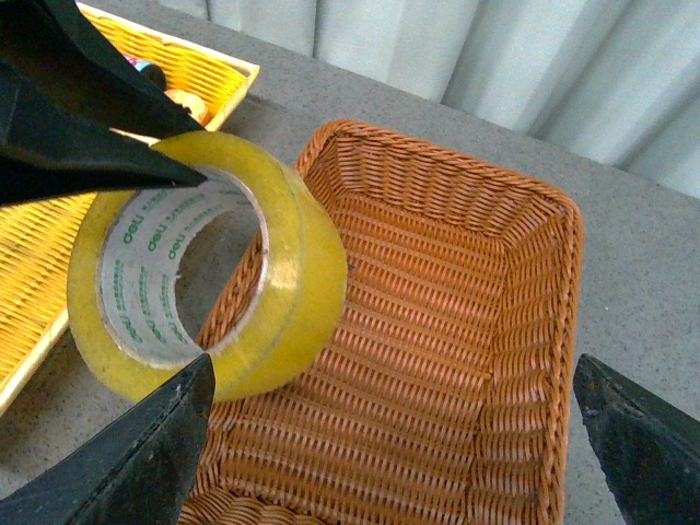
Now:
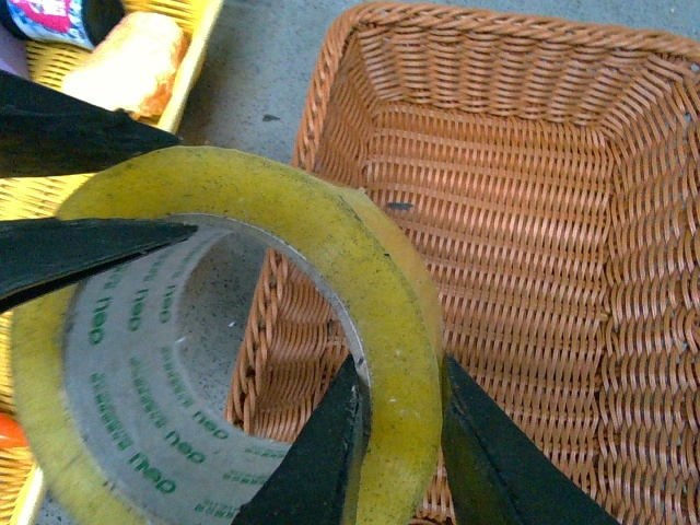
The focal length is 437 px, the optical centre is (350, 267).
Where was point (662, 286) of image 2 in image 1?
[527, 352]
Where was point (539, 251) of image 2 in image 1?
[446, 318]
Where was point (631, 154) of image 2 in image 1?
[520, 261]
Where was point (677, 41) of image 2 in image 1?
[550, 188]
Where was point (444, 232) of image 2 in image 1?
[375, 291]
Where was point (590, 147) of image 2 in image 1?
[493, 251]
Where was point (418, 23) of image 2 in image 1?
[380, 140]
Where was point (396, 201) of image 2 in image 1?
hidden
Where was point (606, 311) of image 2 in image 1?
[490, 371]
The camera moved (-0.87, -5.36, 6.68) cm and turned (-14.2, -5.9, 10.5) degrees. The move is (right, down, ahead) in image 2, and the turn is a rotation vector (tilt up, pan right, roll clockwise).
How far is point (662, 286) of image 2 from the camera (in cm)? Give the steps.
Match in image 1: (527, 352)
Lens distortion: small
With the camera's turn undone = (527, 352) rotated by (14.2, 5.9, -10.5) degrees = (583, 205)
Disparity in y = 205 - 286 = -81 px
Pixels from centre = 205 - 267 = -62 px
Depth = (focal length * move down - pixels from centre * move ahead) / disparity = (437 * (-5.36) - (-62) * 6.68) / (-81) = (-2342.32 - (-414.16)) / (-81) = -1928.16 / (-81) = 23.8 cm
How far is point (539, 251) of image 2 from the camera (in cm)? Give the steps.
Match in image 1: (446, 318)
Lens distortion: small
With the camera's turn undone = (446, 318) rotated by (14.2, 5.9, -10.5) degrees = (493, 186)
Disparity in y = 186 - 251 = -65 px
Pixels from centre = 186 - 267 = -81 px
Depth = (focal length * move down - pixels from centre * move ahead) / disparity = (437 * (-5.36) - (-81) * 6.68) / (-65) = (-2342.32 - (-541.08)) / (-65) = -1801.24 / (-65) = 27.7 cm
